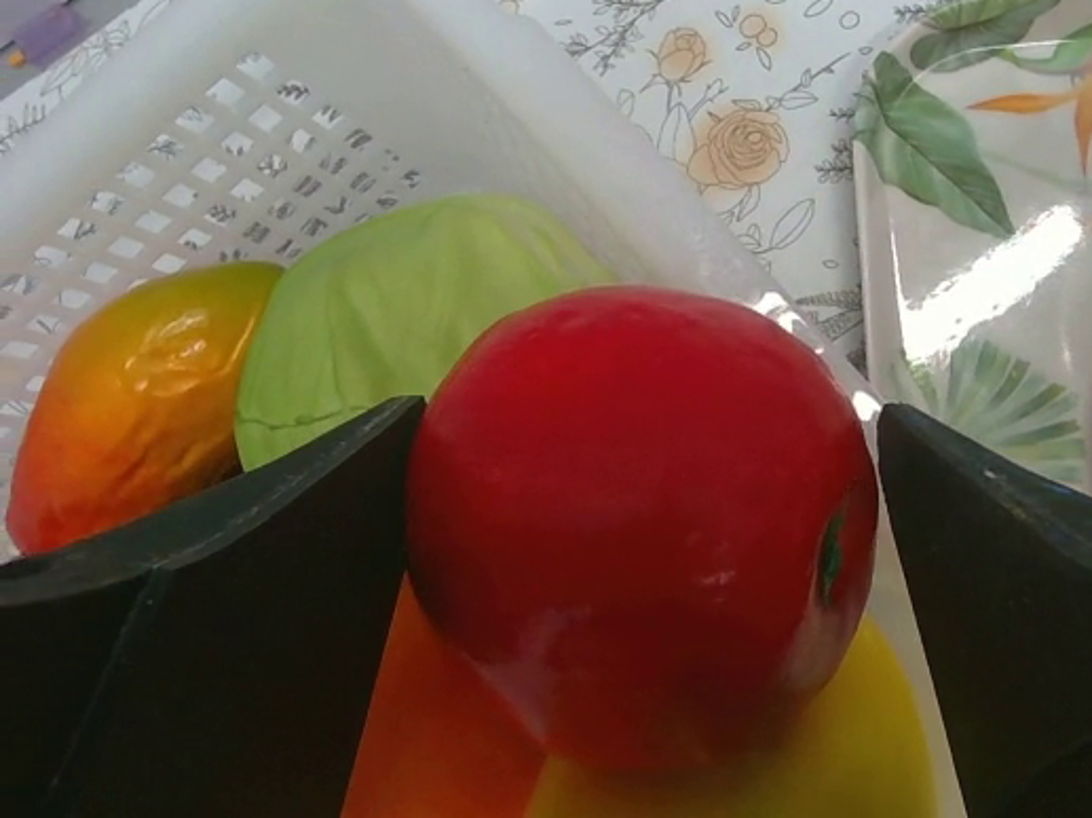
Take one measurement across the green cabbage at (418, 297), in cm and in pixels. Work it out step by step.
True size ≈ 7.9 cm
Edge pixels: (239, 387), (563, 225)
Size in pixels = √((563 − 239)² + (387 − 225)²) = 362 px
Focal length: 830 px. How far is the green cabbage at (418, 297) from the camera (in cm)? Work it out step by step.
Distance = focal length × true size ÷ size in pixels = 830 × 7.9 ÷ 362 = 18.1 cm
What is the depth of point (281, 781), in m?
0.094
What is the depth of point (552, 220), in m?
0.195
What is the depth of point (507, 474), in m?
0.114
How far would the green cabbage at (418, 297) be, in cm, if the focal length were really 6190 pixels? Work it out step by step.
Distance = focal length × true size ÷ size in pixels = 6190 × 7.9 ÷ 362 = 135.1 cm
